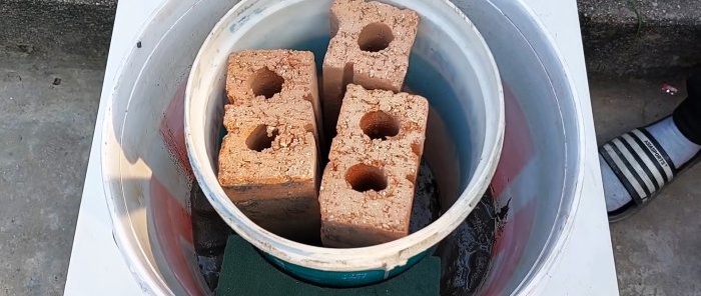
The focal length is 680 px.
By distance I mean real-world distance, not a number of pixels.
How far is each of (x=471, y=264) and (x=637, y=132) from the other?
58cm

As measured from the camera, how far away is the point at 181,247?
1036 millimetres

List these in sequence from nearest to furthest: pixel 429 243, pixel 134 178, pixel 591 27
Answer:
pixel 429 243 < pixel 134 178 < pixel 591 27

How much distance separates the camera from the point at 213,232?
44.1 inches

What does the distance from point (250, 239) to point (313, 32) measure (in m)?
0.39

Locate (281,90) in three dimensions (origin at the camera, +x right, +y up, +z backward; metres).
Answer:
(-0.09, 0.08, -0.92)

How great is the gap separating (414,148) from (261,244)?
23cm

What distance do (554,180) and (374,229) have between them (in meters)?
0.29

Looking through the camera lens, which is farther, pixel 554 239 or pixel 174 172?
pixel 174 172

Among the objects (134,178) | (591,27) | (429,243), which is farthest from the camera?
(591,27)

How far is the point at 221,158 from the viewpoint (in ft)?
2.81

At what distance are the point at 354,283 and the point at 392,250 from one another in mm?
170

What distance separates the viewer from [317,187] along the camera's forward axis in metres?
0.90

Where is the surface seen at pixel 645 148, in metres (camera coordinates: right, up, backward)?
(0.61, 0.00, -1.41)

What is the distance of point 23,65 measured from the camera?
5.15ft

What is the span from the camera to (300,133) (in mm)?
876

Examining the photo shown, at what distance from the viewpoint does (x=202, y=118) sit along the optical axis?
91 centimetres

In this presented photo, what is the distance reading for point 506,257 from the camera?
1009mm

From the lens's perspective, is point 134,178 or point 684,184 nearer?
point 134,178

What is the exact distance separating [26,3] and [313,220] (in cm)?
86

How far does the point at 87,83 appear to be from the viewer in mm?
1552

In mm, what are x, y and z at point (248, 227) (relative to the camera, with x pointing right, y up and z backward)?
(-117, -92, -783)

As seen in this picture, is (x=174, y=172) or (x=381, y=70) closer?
(x=381, y=70)
